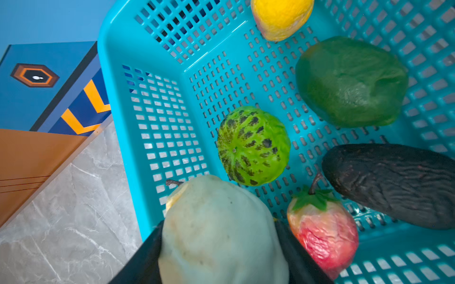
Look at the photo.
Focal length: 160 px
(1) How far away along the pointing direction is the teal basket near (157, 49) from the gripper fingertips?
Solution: 0.180 m
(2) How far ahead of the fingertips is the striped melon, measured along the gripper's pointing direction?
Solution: 0.052 m
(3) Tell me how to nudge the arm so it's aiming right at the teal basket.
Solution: left 0.084 m and up 0.090 m
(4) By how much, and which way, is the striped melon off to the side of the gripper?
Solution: right 0.027 m
